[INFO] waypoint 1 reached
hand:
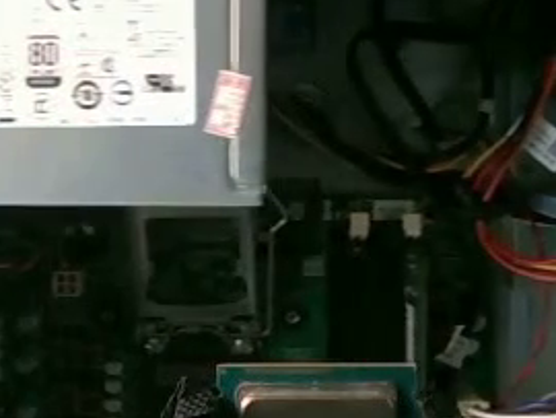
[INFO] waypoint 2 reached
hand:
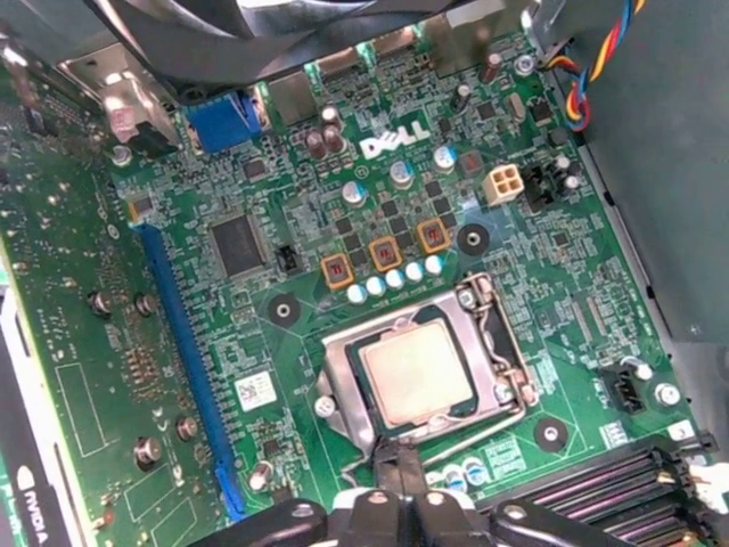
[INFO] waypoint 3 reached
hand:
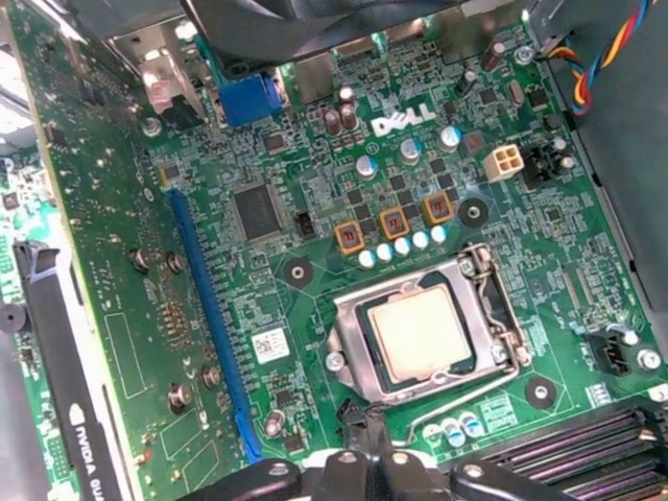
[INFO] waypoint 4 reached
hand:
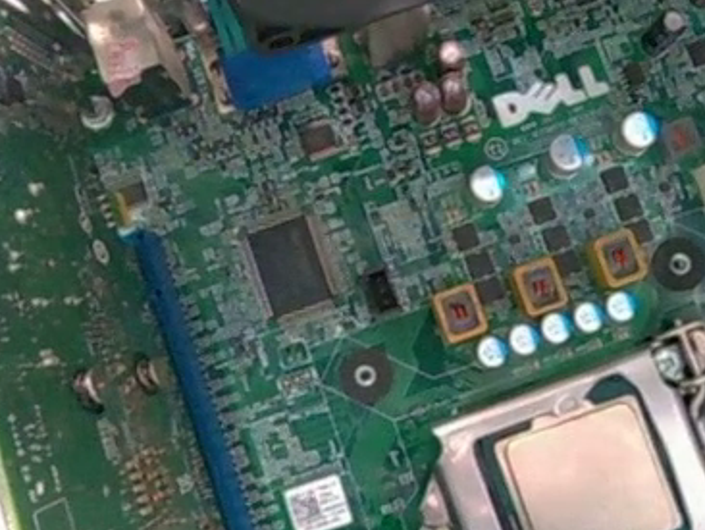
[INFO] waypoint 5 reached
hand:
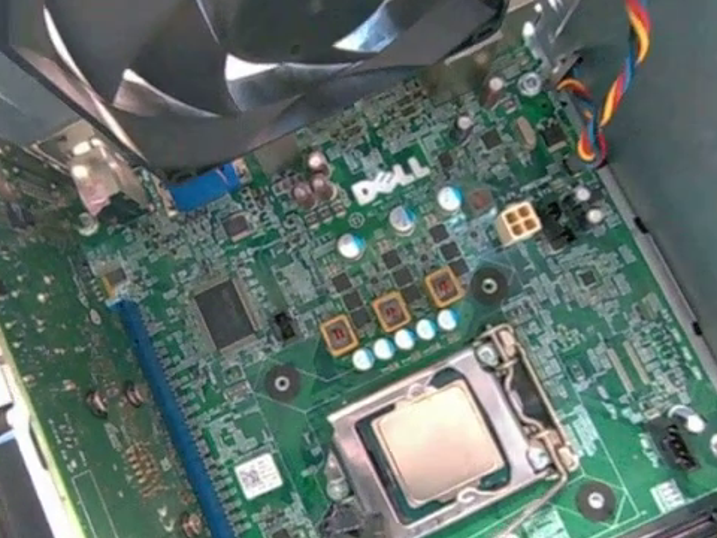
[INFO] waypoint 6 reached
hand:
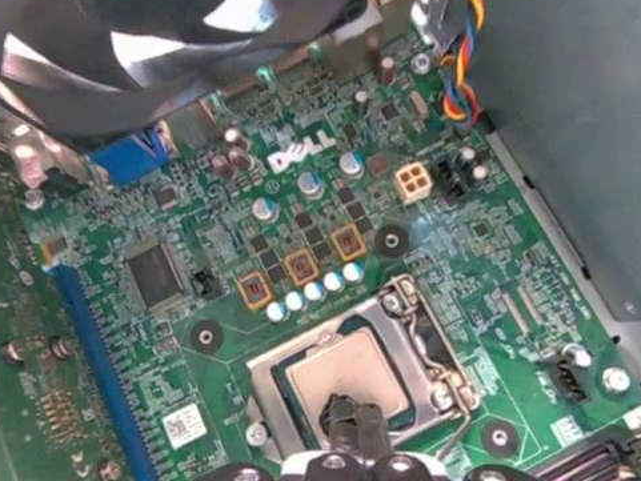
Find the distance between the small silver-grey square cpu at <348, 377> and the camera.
about 18 centimetres
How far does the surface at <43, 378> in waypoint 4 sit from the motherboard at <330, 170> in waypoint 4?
about 9 centimetres
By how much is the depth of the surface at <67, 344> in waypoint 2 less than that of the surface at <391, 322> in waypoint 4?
7 centimetres
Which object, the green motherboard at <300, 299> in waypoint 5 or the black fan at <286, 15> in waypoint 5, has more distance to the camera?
the green motherboard
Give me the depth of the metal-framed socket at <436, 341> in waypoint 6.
about 19 centimetres
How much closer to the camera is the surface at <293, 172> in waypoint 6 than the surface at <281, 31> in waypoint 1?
13 centimetres
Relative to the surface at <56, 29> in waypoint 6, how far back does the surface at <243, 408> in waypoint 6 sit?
about 7 centimetres
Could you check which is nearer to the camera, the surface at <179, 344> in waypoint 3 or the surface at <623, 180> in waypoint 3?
the surface at <179, 344> in waypoint 3
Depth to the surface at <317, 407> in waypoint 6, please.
about 18 centimetres
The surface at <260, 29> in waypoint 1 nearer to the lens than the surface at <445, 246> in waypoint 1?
yes
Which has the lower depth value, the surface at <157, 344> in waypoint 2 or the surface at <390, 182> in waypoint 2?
the surface at <157, 344> in waypoint 2
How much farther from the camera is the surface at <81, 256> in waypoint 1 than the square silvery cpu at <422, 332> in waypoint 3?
18 centimetres
